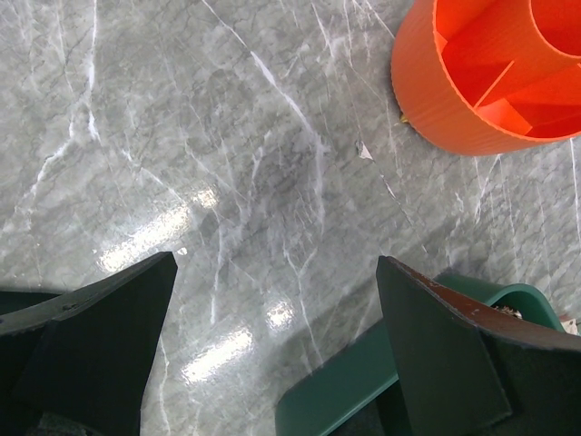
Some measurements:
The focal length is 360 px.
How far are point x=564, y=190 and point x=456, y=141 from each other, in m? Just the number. 0.170
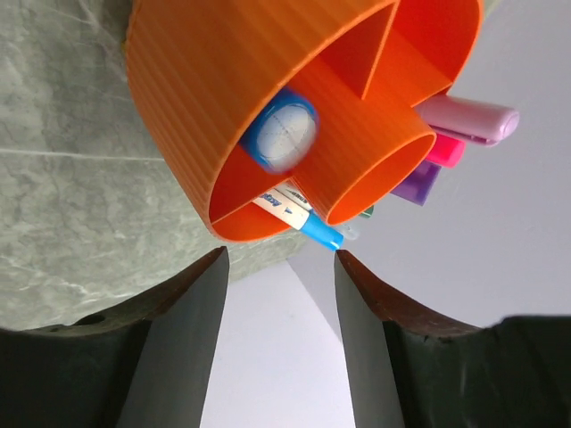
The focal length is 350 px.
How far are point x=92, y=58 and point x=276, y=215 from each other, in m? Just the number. 0.121
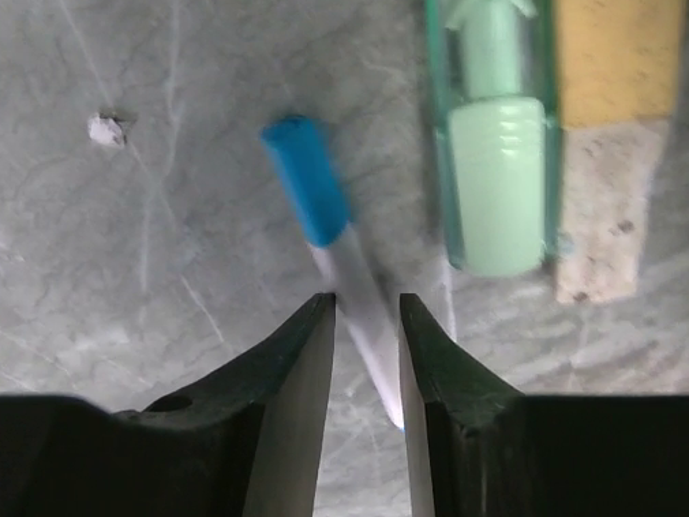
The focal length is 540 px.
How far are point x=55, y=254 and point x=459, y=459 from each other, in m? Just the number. 0.148
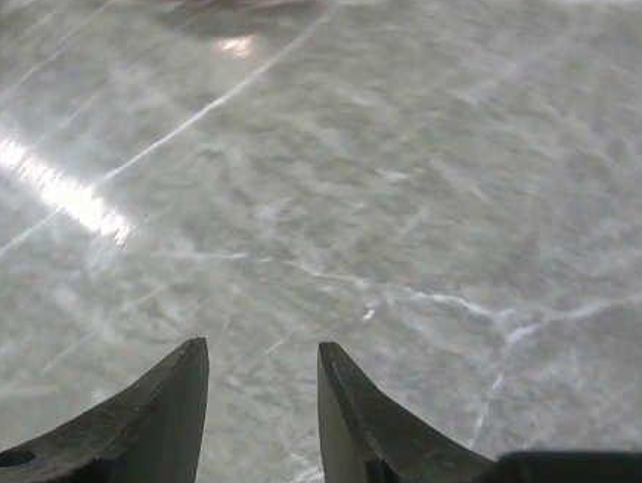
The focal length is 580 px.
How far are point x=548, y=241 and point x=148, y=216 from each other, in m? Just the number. 0.238
